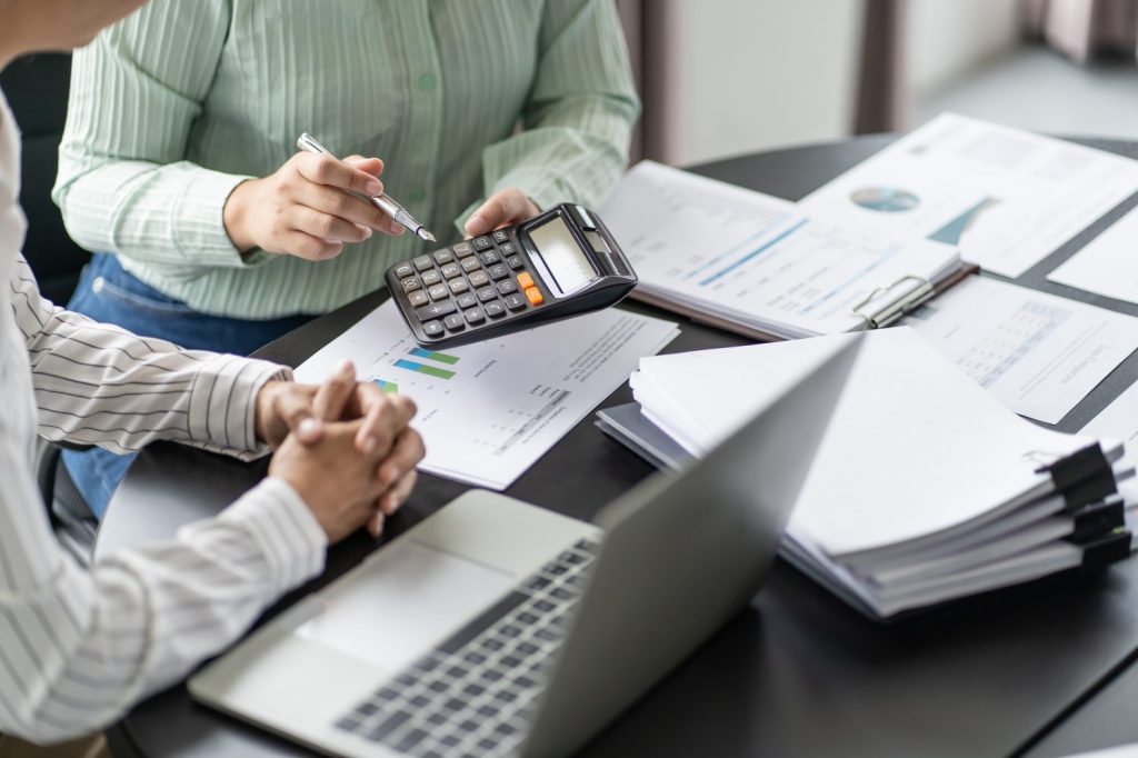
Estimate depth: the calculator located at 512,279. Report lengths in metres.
1.526
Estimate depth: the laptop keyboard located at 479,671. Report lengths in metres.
1.193
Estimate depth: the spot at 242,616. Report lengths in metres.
1.227
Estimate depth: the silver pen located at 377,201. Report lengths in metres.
1.541
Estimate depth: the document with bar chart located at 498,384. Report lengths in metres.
1.499
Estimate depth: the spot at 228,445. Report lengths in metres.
1.415
